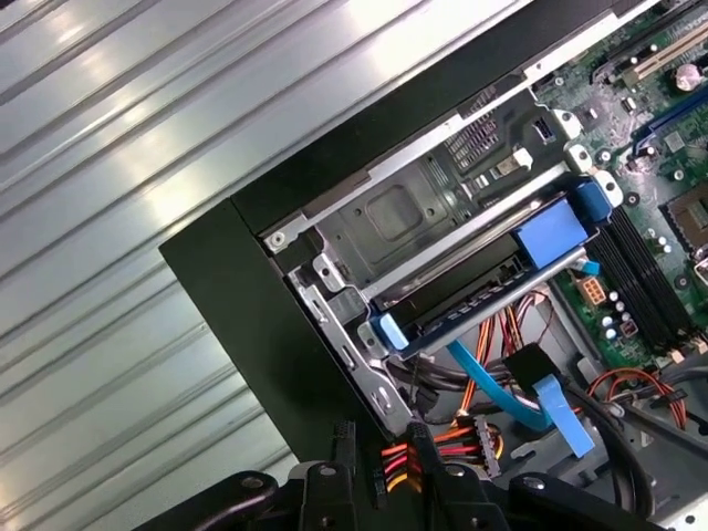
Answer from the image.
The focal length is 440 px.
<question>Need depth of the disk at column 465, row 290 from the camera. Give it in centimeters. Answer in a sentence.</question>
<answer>In this image, the depth of the disk at column 465, row 290 is roughly 19.5 centimeters.</answer>
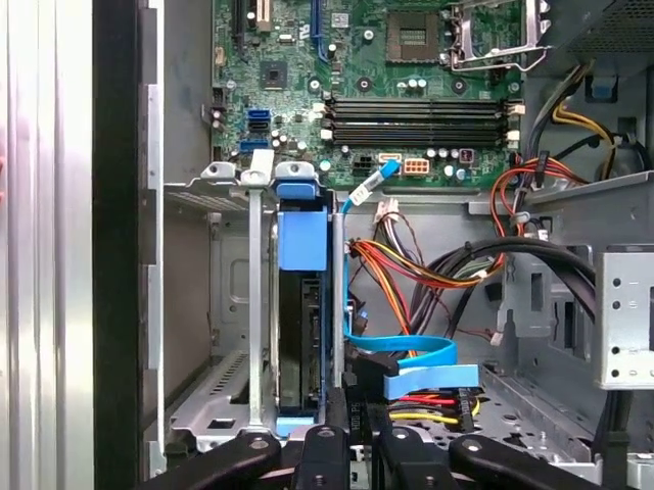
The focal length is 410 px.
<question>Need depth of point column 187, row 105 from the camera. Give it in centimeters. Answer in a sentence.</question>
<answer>In this image, the depth of point column 187, row 105 is roughly 27.2 centimeters.</answer>
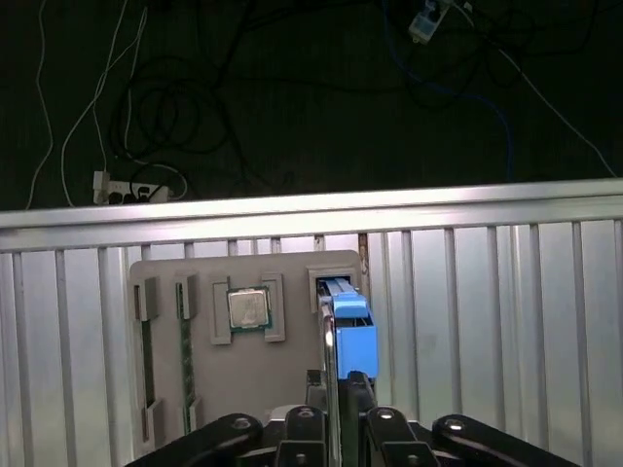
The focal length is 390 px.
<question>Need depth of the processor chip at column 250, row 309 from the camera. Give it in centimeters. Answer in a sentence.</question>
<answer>In this image, the depth of the processor chip at column 250, row 309 is roughly 33.1 centimeters.</answer>
